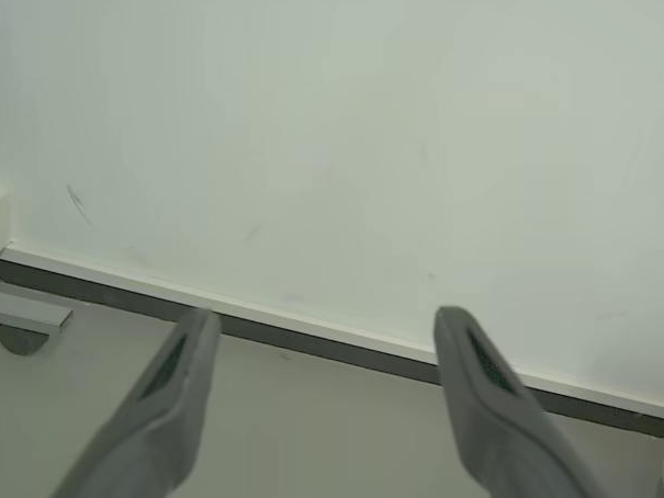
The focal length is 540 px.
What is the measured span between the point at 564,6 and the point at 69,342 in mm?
785

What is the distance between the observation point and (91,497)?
65 mm

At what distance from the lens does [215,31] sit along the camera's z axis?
0.66 metres

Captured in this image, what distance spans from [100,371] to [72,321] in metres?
0.11

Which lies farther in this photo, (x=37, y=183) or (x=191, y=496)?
(x=37, y=183)

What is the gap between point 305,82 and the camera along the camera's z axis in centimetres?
68.7

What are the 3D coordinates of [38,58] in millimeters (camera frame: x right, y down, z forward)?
(-378, -246, 683)

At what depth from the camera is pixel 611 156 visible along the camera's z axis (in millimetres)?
714

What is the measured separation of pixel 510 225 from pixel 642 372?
36.2 cm

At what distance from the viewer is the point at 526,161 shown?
0.72 meters

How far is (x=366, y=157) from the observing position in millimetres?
726

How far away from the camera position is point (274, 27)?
2.162 feet

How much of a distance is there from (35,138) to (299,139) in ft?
1.20

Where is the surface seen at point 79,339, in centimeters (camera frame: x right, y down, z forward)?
(-37.5, 13.5, 77.0)

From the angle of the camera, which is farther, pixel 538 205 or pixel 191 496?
pixel 538 205

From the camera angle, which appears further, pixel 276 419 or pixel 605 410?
pixel 605 410

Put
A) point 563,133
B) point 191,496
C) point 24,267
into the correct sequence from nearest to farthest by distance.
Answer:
point 191,496 → point 563,133 → point 24,267

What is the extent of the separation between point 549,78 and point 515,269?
268 millimetres

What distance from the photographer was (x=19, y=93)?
0.70 m

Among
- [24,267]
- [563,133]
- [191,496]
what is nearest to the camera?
[191,496]

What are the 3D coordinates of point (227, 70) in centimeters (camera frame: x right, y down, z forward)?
(-13.2, -22.4, 68.2)

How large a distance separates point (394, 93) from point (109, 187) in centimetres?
41.7

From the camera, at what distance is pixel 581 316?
2.705ft
